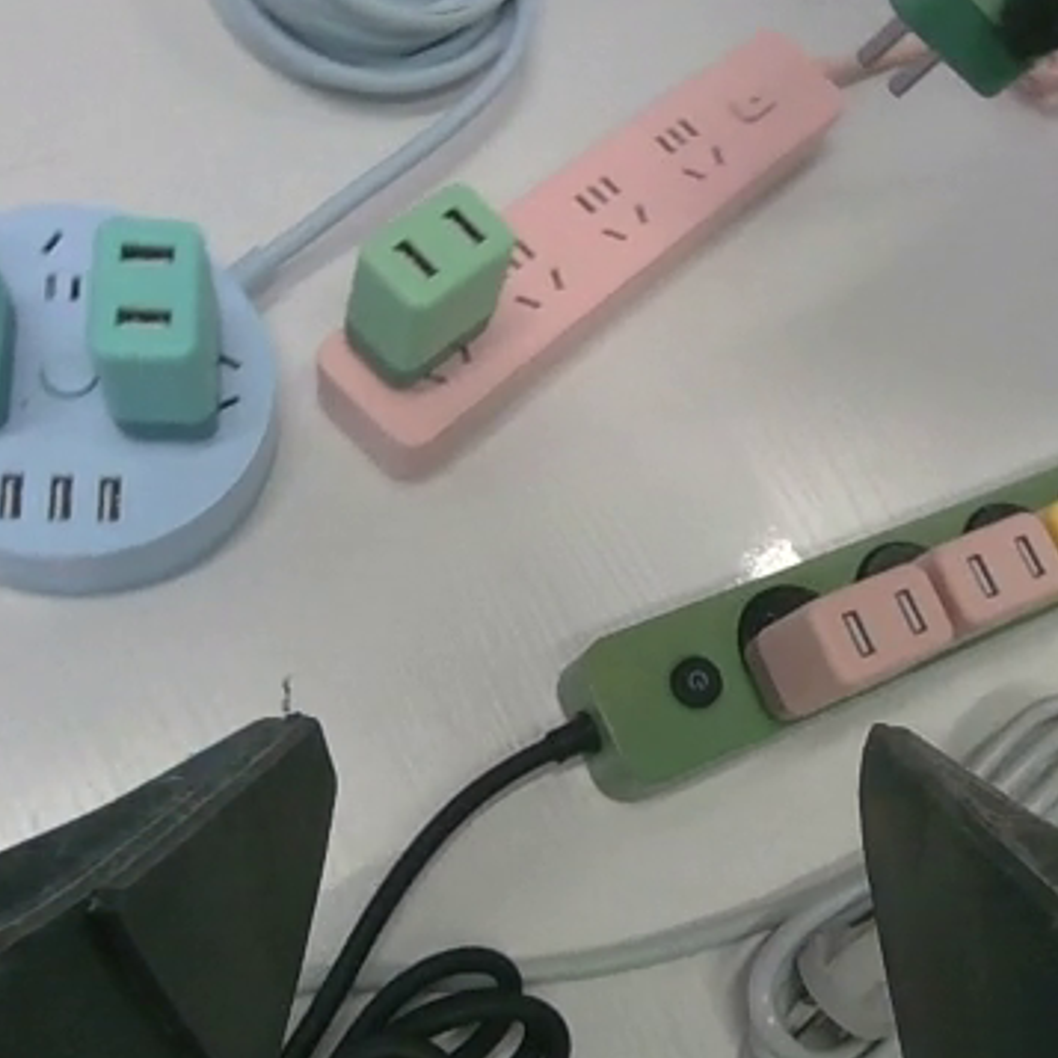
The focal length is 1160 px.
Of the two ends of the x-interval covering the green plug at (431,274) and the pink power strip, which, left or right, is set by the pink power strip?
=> right
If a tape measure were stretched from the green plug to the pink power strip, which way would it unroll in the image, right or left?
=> right
